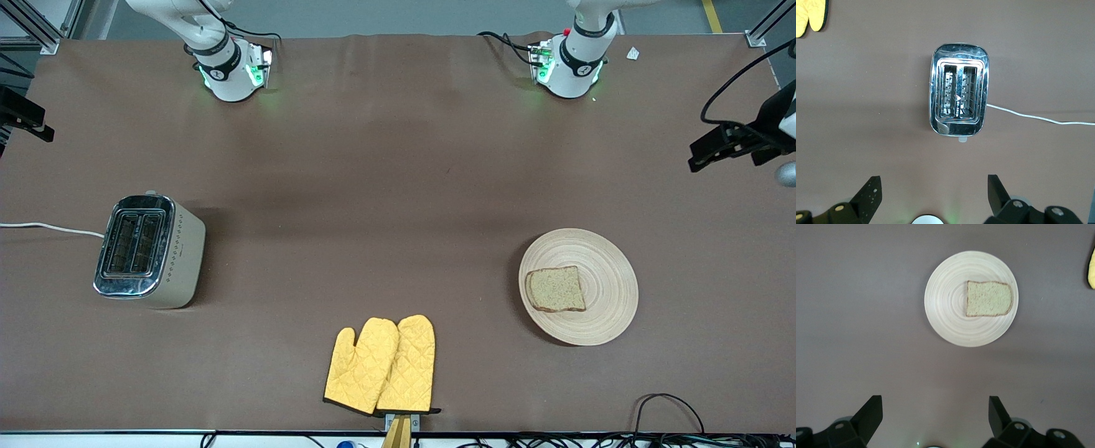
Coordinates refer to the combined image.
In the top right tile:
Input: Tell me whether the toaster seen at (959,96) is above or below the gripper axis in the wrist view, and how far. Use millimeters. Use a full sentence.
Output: Measured in the wrist cam image, the toaster seen at (959,96)'s vertical distance from the end effector's aim line is 67 millimeters up.
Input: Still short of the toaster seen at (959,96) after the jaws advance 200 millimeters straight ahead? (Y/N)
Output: Y.
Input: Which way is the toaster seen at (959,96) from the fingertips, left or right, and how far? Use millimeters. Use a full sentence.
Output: The off-center distance of the toaster seen at (959,96) from the gripper centerline is 49 millimeters right.
